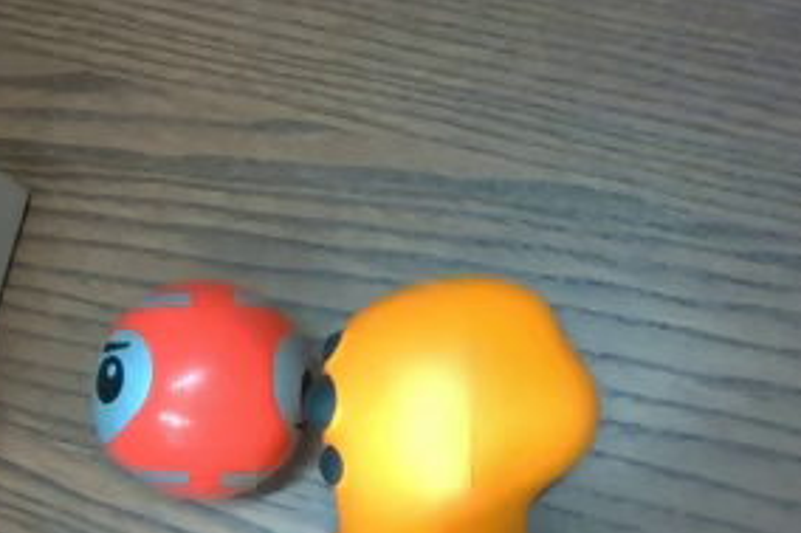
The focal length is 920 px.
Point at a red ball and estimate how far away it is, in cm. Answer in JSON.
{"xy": [201, 362], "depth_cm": 22.5}
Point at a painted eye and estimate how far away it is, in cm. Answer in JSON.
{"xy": [128, 365], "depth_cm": 22.7}
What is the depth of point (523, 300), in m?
0.220
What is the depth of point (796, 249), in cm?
25.7
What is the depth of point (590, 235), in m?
0.268
